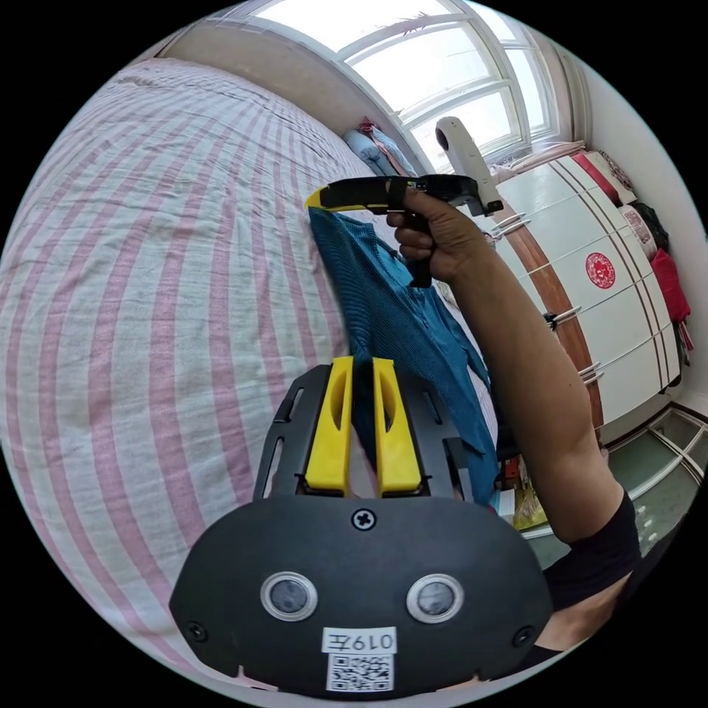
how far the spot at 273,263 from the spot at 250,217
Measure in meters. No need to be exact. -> 0.08
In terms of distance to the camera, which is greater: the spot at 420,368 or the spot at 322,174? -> spot at 322,174
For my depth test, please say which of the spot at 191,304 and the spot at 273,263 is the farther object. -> spot at 273,263
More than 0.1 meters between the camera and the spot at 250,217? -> yes
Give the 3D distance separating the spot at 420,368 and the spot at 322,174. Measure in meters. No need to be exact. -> 0.59
